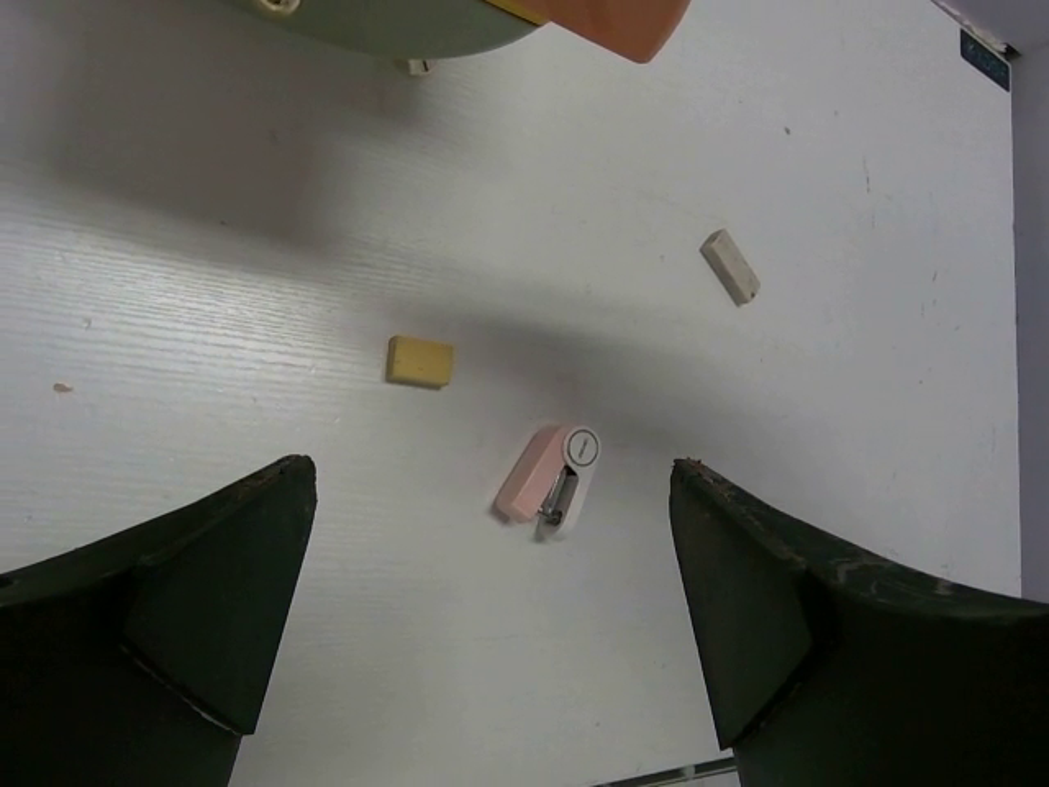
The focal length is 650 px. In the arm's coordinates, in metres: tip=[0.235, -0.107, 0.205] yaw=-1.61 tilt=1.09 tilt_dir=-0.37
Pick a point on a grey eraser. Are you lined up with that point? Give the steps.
Grey eraser: at (731, 266)
Going straight down, the gripper lands at: (294, 470)
Offset right in the picture ≈ 0.295 m
Offset up in the picture ≈ 0.147 m
Picture right, in the arm's axes = (cos(yaw), sin(yaw)) = (cos(-1.61), sin(-1.61)) = (-0.039, -0.999)
Picture up, in the arm's axes = (-sin(yaw), cos(yaw)) = (0.999, -0.039)
Move = offset right * picture right + offset up * picture up = 0.295 * (-0.039, -0.999) + 0.147 * (0.999, -0.039) = (0.135, -0.300) m
New position = tip + move = (0.235, -0.107) + (0.135, -0.300) = (0.370, -0.407) m
Length of the move = sqrt(0.135^2 + (-0.300)^2) = 0.329 m
Lined up (within 0.02 m)? 0.329 >= 0.02, so no
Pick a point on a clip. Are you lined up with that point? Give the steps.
Clip: at (549, 476)
Going straight down, the gripper lands at: (294, 470)
Offset right in the picture ≈ 0.132 m
Offset up in the picture ≈ -0.003 m
Picture right, in the arm's axes = (cos(yaw), sin(yaw)) = (cos(-1.61), sin(-1.61)) = (-0.039, -0.999)
Picture up, in the arm's axes = (-sin(yaw), cos(yaw)) = (0.999, -0.039)
Move = offset right * picture right + offset up * picture up = 0.132 * (-0.039, -0.999) + (-0.003) * (0.999, -0.039) = (-0.008, -0.132) m
New position = tip + move = (0.235, -0.107) + (-0.008, -0.132) = (0.227, -0.239) m
Length of the move = sqrt((-0.008)^2 + (-0.132)^2) = 0.132 m
Lined up (within 0.02 m)? 0.132 >= 0.02, so no
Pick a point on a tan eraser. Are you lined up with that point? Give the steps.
Tan eraser: at (420, 361)
Going straight down, the gripper lands at: (294, 470)
Offset right in the picture ≈ 0.059 m
Offset up in the picture ≈ 0.057 m
Picture right, in the arm's axes = (cos(yaw), sin(yaw)) = (cos(-1.61), sin(-1.61)) = (-0.039, -0.999)
Picture up, in the arm's axes = (-sin(yaw), cos(yaw)) = (0.999, -0.039)
Move = offset right * picture right + offset up * picture up = 0.059 * (-0.039, -0.999) + 0.057 * (0.999, -0.039) = (0.055, -0.061) m
New position = tip + move = (0.235, -0.107) + (0.055, -0.061) = (0.290, -0.168) m
Length of the move = sqrt(0.055^2 + (-0.061)^2) = 0.082 m
Lined up (within 0.02 m)? 0.082 >= 0.02, so no
